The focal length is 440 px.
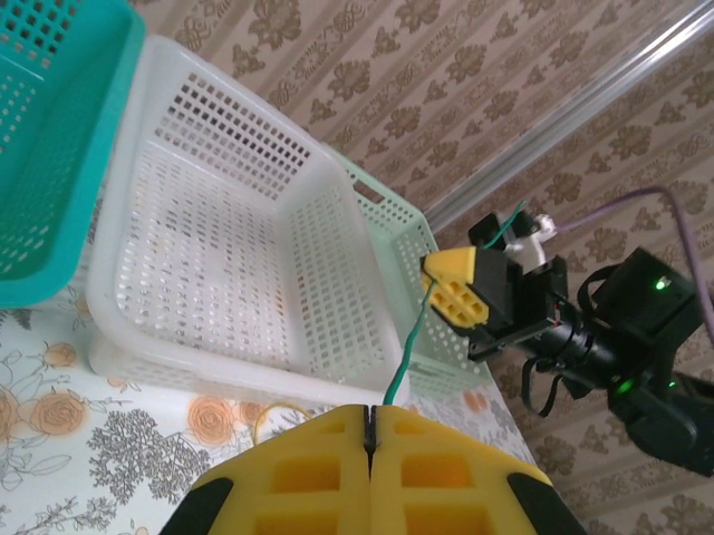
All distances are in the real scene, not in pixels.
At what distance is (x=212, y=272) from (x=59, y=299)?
0.456ft

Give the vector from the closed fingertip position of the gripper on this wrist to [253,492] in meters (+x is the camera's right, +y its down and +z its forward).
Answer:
(-0.017, -0.003, -0.033)

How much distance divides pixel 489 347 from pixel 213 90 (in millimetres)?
378

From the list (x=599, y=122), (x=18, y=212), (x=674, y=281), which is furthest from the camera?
(x=599, y=122)

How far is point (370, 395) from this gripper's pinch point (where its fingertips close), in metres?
0.25

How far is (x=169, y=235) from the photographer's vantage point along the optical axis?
415mm

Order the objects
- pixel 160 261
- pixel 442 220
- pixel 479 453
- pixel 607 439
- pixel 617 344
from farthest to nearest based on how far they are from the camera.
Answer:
1. pixel 442 220
2. pixel 607 439
3. pixel 160 261
4. pixel 617 344
5. pixel 479 453

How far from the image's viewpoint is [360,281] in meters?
0.45

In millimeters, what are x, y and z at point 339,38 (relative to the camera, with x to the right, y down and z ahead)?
(-28, -307, 577)

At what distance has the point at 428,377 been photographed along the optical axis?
532 millimetres

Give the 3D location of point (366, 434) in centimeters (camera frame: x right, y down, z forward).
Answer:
(0.1, 2.9, 7.7)

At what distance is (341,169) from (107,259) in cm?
36.2

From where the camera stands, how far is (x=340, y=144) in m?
0.74

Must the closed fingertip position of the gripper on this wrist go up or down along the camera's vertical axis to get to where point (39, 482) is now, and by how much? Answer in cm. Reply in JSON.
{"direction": "down", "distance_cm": 8.6}

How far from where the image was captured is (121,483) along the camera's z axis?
0.886 feet

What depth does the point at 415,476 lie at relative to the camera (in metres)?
0.07

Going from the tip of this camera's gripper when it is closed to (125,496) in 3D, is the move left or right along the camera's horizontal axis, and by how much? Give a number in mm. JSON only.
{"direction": "left", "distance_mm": 149}

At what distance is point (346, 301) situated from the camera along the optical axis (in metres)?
0.45

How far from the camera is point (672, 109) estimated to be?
2.486 ft

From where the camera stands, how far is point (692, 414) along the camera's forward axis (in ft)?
1.05

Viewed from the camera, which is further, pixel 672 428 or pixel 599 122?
pixel 599 122

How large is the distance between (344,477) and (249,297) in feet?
1.30

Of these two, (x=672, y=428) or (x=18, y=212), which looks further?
(x=672, y=428)

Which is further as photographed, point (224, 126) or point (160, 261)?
point (224, 126)

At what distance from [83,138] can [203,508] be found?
298 millimetres

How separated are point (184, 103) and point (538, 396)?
0.75 m

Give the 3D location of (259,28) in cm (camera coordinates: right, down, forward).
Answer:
(-12.5, -29.5, 53.1)
